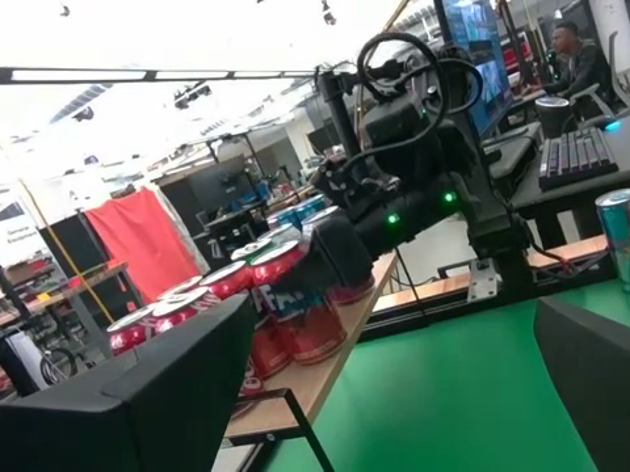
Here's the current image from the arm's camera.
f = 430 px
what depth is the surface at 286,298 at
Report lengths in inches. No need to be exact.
16 in.
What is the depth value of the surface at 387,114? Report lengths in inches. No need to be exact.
15 in.
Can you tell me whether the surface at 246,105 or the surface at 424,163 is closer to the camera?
The surface at 424,163.
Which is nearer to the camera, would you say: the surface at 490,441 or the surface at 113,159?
The surface at 490,441.
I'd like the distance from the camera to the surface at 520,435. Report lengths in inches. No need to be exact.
16 in.
